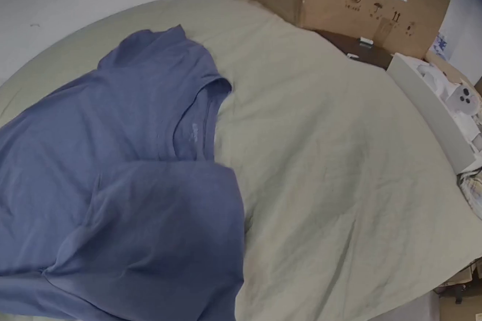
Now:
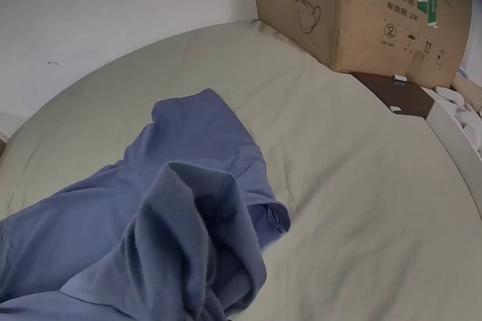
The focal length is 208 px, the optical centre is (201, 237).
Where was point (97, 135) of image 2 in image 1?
[71, 75]
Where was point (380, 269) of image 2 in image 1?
[329, 157]
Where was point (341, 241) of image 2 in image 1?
[285, 130]
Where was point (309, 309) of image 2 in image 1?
[253, 183]
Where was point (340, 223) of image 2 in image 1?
[284, 118]
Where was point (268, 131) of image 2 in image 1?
[222, 58]
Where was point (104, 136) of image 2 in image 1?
[77, 75]
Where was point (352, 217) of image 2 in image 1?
[296, 115]
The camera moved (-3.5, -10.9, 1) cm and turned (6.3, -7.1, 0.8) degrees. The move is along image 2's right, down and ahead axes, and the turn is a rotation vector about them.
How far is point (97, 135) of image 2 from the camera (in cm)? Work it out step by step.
In image 1: (71, 75)
Lens distortion: too large to triangulate
Depth by eye ≈ 39.0 cm
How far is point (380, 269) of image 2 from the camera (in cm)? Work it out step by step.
In image 1: (329, 157)
Lens distortion: too large to triangulate
Depth by eye ≈ 17.7 cm
